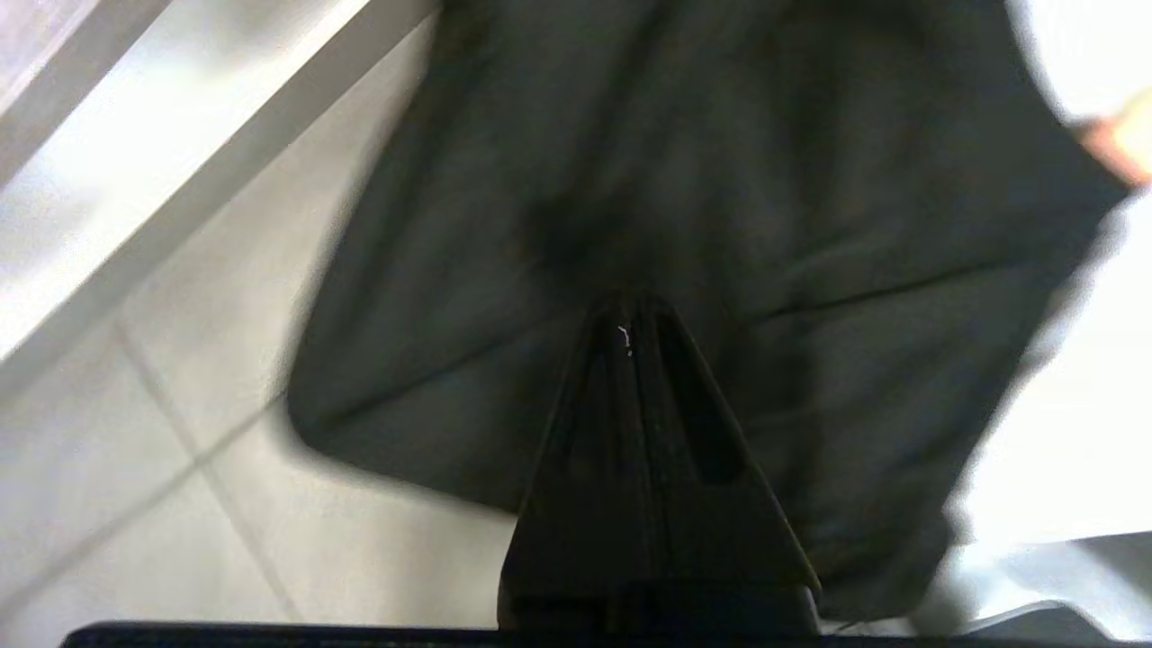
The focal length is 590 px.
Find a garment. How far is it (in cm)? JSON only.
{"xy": [684, 180], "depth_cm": 26.1}
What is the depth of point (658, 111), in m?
0.264
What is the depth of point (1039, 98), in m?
0.214
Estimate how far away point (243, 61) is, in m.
0.591
